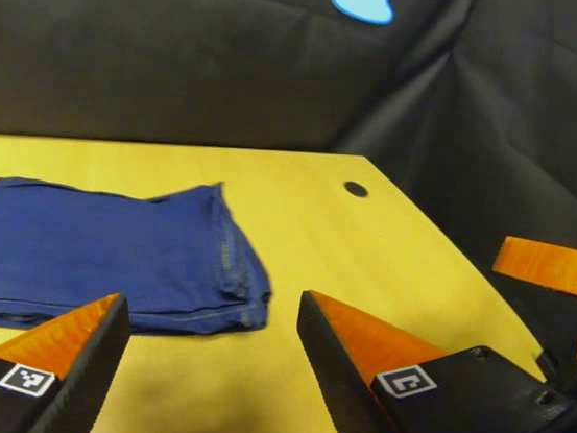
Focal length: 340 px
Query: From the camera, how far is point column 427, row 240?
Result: about 21.4 inches
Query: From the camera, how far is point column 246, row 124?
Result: about 22.2 inches
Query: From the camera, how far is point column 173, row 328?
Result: about 11.0 inches
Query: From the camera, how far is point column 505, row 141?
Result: about 23.7 inches
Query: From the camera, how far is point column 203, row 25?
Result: about 15.2 inches
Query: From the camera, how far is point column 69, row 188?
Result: about 14.5 inches
